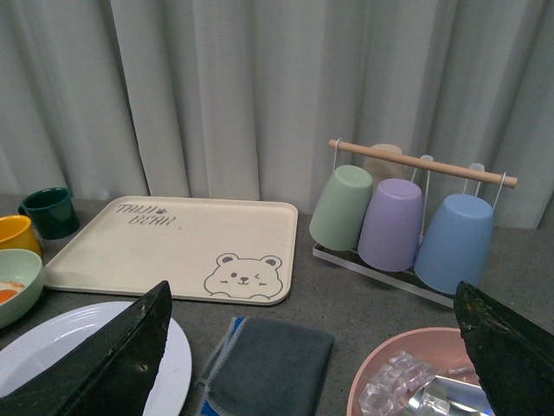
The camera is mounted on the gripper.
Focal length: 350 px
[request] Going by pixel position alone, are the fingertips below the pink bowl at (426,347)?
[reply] No
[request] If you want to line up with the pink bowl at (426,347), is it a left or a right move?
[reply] Right
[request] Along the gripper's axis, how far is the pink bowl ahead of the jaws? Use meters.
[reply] 0.133 meters
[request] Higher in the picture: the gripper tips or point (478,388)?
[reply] The gripper tips
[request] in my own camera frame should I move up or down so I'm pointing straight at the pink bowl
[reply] Down
